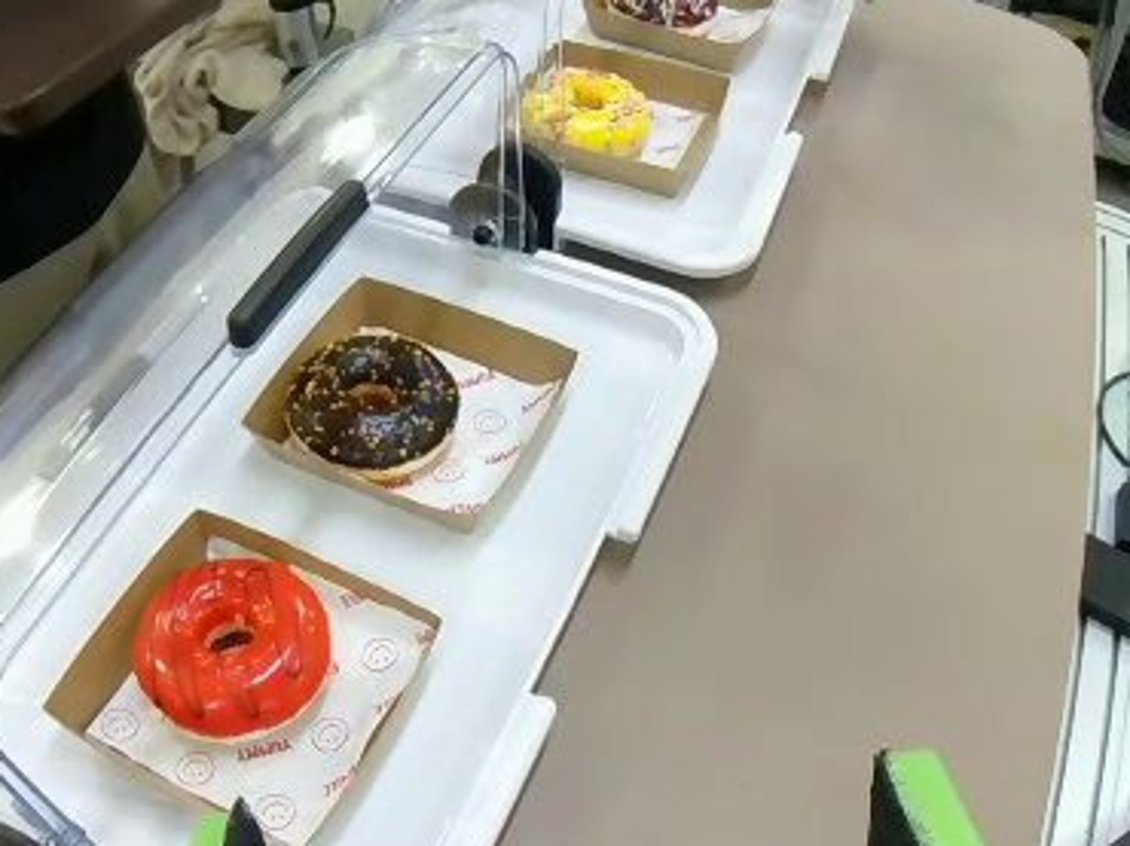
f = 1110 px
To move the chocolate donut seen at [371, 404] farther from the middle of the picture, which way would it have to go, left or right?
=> left
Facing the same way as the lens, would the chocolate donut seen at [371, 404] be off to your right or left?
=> left
